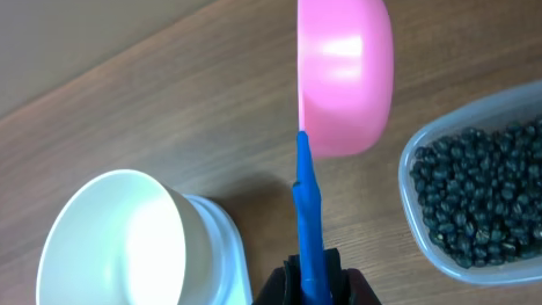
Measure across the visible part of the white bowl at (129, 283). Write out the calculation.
True size ≈ 16.5 cm
Edge pixels: (39, 264), (215, 264)
Apparent size = 215 - 39 = 176 px
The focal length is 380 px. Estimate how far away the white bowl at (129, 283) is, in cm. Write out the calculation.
Depth = focal length * true size / apparent size = 380 * 16.5 / 176 = 35.6 cm
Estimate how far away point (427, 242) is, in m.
0.251
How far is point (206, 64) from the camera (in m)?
0.471
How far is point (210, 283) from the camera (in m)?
0.330
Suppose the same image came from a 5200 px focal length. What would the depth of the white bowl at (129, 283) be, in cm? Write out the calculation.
Depth = focal length * true size / apparent size = 5200 * 16.5 / 176 = 487.5 cm
